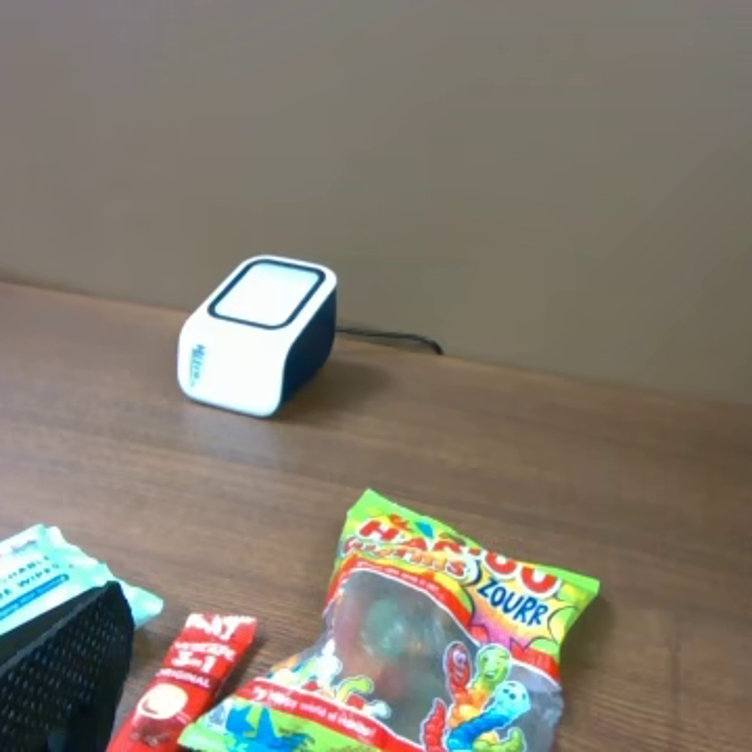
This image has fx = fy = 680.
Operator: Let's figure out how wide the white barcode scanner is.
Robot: To grasp the white barcode scanner, the gripper must open about 113 mm.
